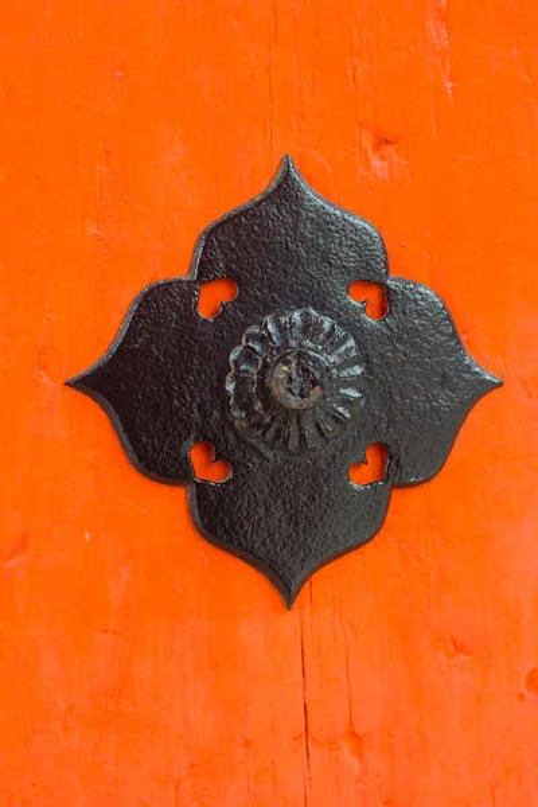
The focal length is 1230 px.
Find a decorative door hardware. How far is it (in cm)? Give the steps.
Location: (289, 383)
Edges: (289, 162), (289, 605)
Size in pixels = 605 - 162 = 443 px
Real size ≈ 17.7 cm
Distance = focal length × real size / size in pixels = 1230 × 17.7 / 443 = 49.1 cm
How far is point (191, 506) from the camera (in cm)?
48.2
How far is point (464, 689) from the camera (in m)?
0.498
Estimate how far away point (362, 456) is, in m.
0.495
